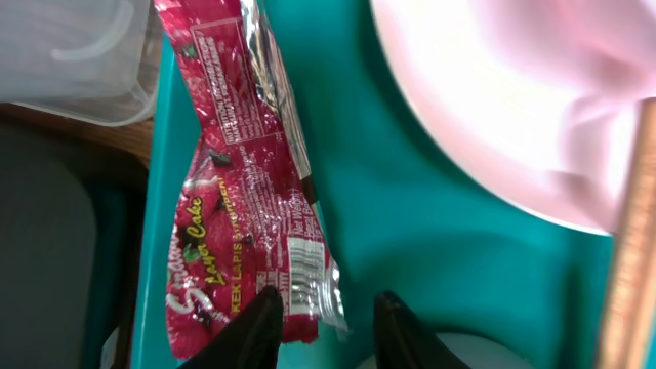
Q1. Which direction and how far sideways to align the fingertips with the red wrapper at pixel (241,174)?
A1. 30 mm left

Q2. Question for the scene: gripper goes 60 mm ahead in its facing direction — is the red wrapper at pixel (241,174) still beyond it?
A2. No

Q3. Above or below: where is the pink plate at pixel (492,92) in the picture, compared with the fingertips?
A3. Above

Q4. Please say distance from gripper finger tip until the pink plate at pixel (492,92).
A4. 91 mm

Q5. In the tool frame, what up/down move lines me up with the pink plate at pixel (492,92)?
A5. 50 mm up

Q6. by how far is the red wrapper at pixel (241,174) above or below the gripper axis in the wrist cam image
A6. 24 mm up

